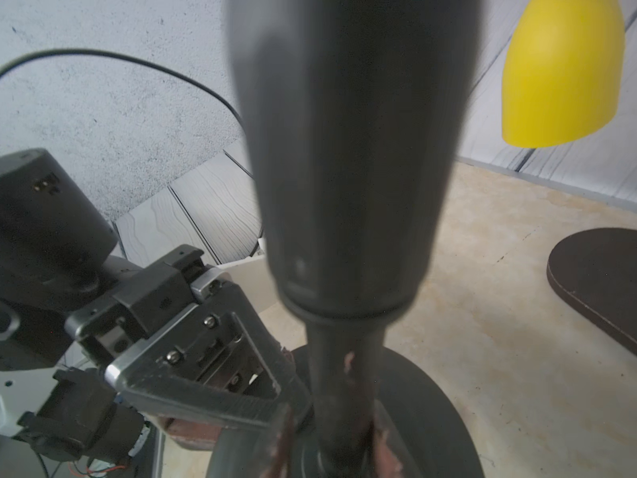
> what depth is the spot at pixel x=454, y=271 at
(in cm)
around 38 cm
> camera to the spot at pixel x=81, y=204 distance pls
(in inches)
around 7 in
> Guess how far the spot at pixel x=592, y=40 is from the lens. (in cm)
around 19 cm
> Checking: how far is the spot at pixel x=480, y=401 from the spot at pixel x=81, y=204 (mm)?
around 364 mm
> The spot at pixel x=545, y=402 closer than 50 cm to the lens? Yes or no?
yes
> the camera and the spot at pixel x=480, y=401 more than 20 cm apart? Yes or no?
yes
